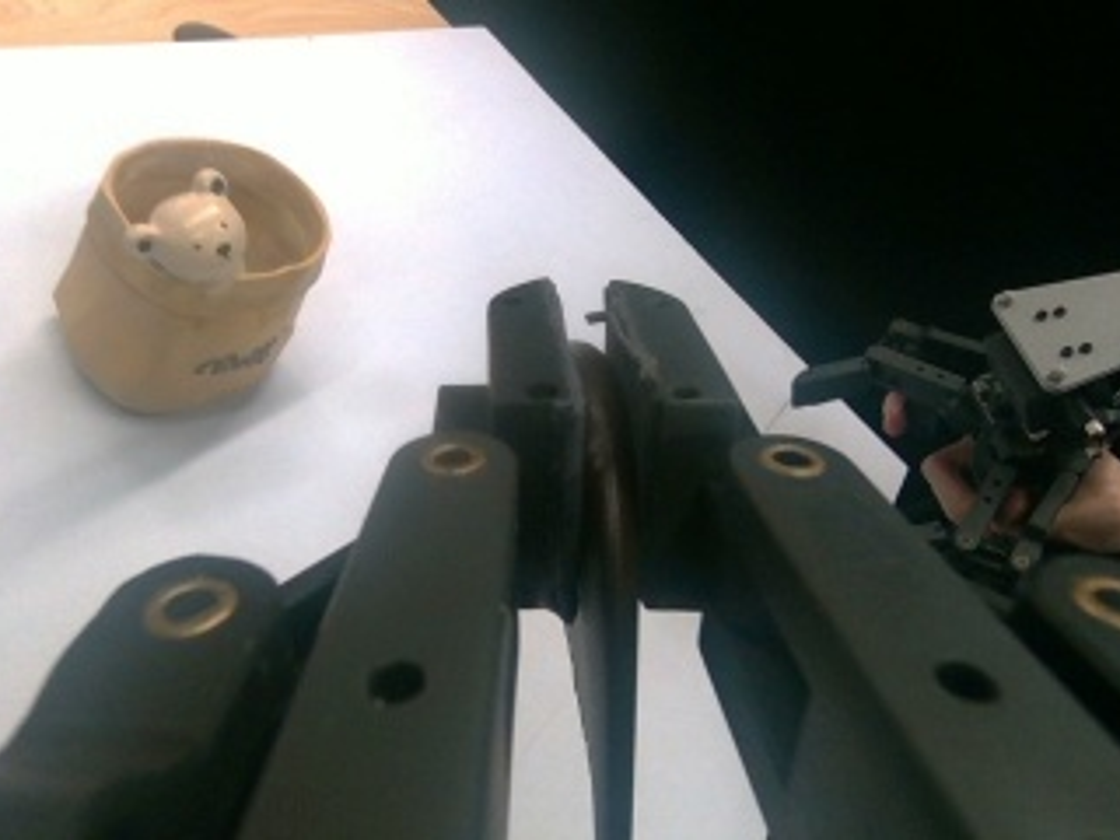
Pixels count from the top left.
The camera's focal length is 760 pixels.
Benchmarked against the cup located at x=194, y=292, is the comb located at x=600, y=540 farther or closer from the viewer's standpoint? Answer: closer
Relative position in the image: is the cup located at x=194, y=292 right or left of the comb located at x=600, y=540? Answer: left
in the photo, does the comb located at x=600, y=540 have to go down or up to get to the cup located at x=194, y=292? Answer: up
